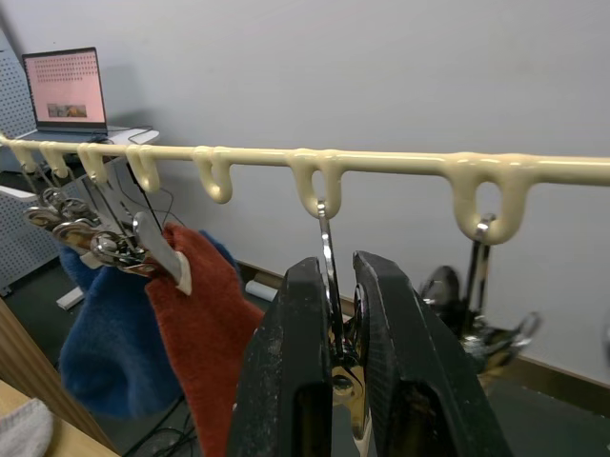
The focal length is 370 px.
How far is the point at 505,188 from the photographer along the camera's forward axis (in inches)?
3.84

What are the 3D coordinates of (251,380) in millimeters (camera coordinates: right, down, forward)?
(-9, 26, 63)

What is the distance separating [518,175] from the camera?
94 millimetres

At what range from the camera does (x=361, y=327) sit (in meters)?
0.086

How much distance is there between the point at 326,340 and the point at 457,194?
0.063 m

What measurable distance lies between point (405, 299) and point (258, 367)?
0.032 meters

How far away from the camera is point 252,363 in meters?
0.066

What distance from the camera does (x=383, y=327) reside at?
0.230 ft

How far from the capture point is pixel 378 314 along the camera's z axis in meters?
0.074

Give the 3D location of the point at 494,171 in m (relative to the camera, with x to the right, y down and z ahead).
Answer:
(0.049, -0.014, 0.097)

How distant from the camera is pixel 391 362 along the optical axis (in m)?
0.063

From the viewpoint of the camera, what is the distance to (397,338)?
2.58 inches

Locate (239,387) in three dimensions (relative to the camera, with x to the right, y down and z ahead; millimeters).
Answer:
(-11, 27, 63)

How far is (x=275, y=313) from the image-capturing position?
7.4 cm
